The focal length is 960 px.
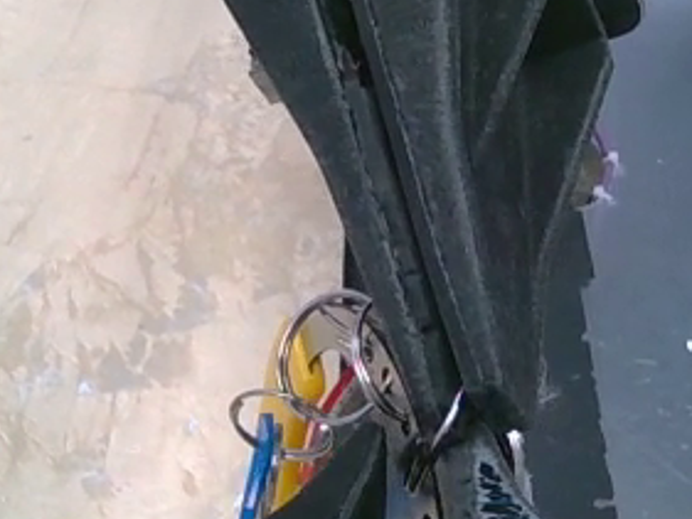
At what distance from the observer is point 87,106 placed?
2.000 ft

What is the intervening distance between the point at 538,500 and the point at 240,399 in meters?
0.156

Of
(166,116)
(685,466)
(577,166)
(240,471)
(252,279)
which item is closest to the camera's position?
(577,166)

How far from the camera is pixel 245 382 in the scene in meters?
0.497

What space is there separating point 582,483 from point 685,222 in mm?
229

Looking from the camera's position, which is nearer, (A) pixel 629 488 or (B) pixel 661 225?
(A) pixel 629 488

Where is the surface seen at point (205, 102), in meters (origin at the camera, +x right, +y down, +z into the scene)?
(-0.088, -0.101, 0.633)

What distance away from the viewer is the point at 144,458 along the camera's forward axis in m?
0.460

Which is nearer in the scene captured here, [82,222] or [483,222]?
[483,222]

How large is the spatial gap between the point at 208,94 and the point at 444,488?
1.798 feet

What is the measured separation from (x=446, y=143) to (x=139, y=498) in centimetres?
36.2

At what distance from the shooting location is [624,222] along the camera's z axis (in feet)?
2.015

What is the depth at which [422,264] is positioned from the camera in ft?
0.415

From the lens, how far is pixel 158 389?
19.15 inches

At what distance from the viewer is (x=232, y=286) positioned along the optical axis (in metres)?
0.537

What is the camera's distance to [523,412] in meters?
0.125

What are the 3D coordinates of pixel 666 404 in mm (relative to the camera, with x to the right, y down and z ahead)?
(180, 82, 521)
